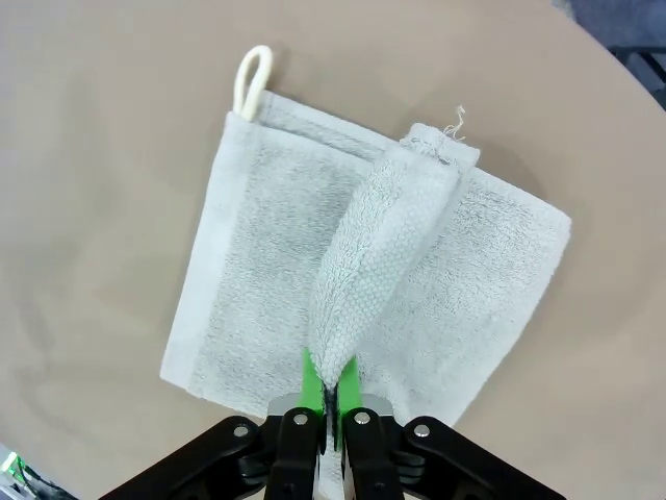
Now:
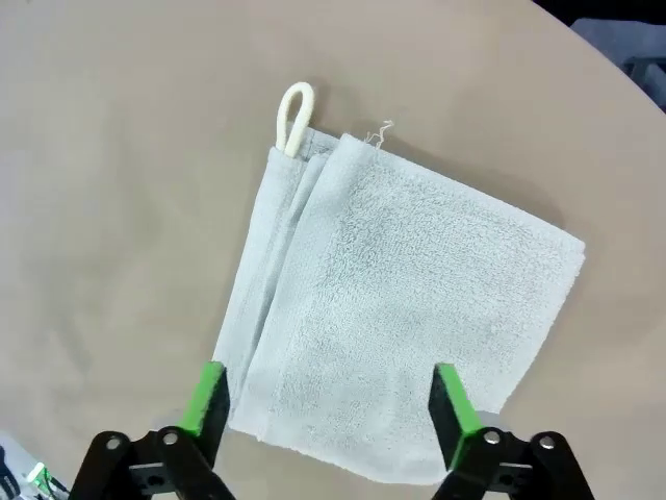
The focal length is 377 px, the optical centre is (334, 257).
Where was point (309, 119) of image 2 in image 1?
[266, 81]
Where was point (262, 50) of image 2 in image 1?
[222, 14]
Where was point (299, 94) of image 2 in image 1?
[257, 56]
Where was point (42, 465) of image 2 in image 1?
[14, 453]
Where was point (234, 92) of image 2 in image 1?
[193, 57]
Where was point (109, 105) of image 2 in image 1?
[70, 76]
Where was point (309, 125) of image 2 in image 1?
[266, 88]
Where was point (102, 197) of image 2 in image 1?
[61, 170]
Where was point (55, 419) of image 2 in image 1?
[22, 404]
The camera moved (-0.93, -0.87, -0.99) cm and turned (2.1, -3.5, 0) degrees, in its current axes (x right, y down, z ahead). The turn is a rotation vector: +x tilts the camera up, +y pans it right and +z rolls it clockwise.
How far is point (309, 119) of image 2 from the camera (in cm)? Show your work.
Match in image 1: (266, 81)
Lens distortion: too large to triangulate
Estimated depth: about 18.6 cm
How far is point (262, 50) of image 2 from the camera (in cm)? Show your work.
Match in image 1: (222, 14)
Lens distortion: too large to triangulate
Estimated depth: about 17.8 cm
